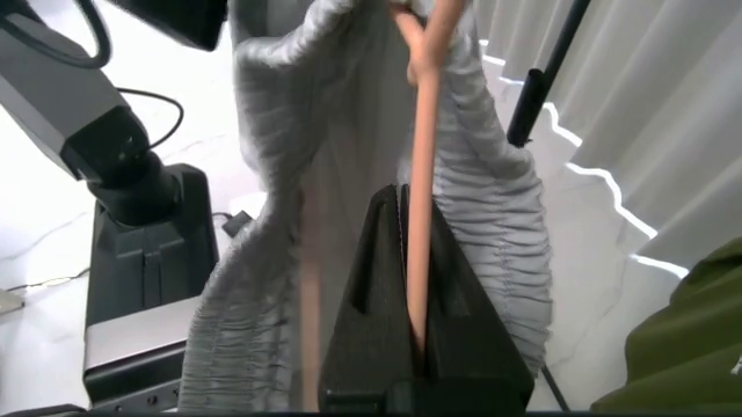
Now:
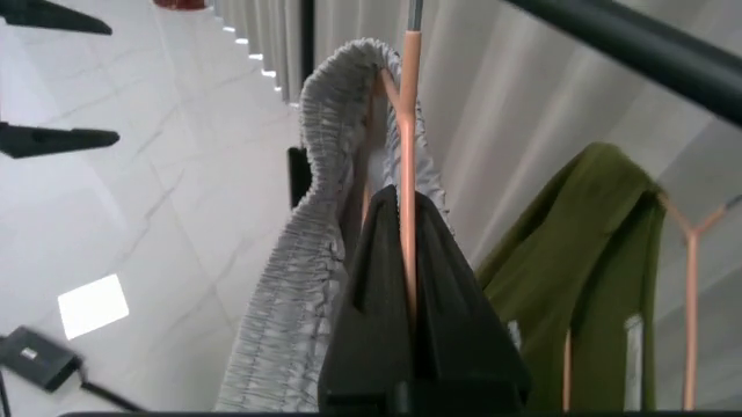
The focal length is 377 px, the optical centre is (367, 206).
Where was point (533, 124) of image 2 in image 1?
out of view
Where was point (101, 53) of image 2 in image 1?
out of view
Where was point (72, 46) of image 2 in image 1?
out of view
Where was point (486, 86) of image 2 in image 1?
out of view
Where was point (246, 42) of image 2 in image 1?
out of view
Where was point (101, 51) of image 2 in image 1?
out of view
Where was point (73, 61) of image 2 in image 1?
out of view
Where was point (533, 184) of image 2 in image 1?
out of view
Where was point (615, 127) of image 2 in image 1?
out of view
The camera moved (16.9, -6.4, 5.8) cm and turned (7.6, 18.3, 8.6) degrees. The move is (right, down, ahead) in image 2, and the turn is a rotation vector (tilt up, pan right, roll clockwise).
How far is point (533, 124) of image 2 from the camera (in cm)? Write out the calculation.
Same point in image 1: out of view, so can't triangulate
Depth by eye ≈ 95.0 cm
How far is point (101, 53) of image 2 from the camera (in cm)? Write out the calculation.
Same point in image 1: out of view, so can't triangulate
Depth by eye ≈ 207.3 cm
